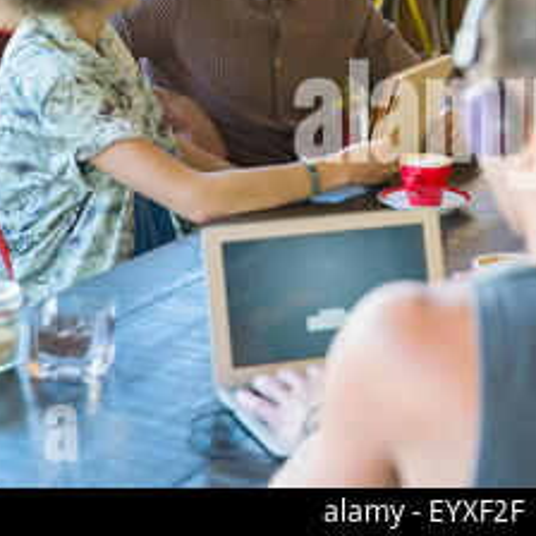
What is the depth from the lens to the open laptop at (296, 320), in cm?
155.0
